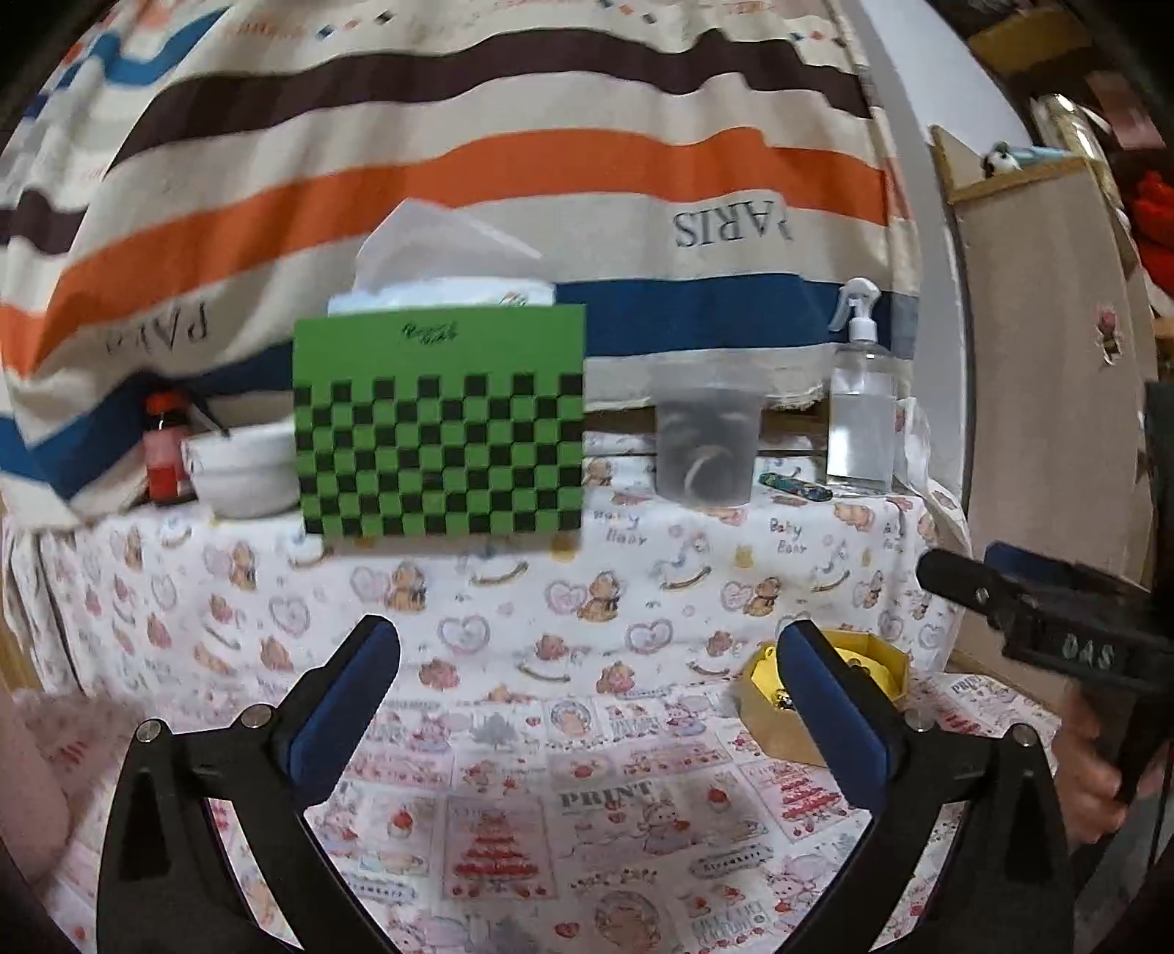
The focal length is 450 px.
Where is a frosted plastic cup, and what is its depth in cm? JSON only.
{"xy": [709, 448], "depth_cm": 31.9}
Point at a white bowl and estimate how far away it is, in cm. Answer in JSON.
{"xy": [243, 470], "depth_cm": 23.4}
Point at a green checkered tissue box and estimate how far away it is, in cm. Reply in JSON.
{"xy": [441, 426], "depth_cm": 24.0}
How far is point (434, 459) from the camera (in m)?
0.244
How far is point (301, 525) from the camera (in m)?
0.263
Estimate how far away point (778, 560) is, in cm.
31.6
